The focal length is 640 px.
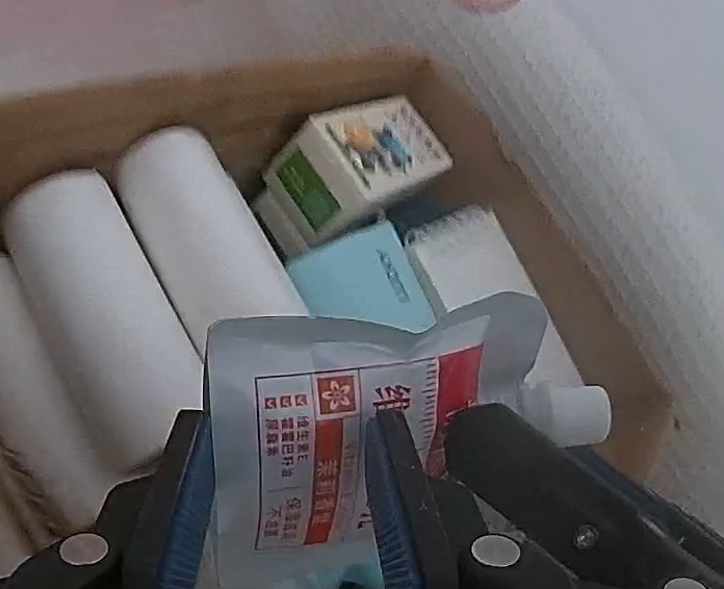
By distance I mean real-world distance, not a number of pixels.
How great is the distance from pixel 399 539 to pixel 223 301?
0.463 ft

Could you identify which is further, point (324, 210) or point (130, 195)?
point (324, 210)

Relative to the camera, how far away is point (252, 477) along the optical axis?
128 mm

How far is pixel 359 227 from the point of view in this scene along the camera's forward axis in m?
0.314

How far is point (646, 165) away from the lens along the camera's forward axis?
35.5 centimetres

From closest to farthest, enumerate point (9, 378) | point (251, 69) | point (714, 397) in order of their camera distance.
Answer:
point (9, 378) < point (251, 69) < point (714, 397)

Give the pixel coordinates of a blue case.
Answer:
(358, 282)

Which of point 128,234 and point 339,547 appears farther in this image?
point 128,234

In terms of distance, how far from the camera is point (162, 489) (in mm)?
91

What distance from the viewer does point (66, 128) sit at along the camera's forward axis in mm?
191

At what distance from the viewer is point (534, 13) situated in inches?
14.54

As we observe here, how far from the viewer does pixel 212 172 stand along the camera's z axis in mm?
235

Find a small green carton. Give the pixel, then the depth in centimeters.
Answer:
(358, 168), 30.1 centimeters

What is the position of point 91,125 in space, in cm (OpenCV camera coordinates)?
(-9.2, -5.8, 20.0)

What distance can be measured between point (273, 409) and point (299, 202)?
201 mm

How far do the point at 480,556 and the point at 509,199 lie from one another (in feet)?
0.953

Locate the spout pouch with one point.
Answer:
(337, 428)

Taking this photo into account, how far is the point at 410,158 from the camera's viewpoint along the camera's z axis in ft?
1.078

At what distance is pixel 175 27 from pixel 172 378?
405 mm

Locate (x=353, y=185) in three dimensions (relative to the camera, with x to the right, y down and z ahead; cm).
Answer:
(-0.4, -5.1, 29.7)
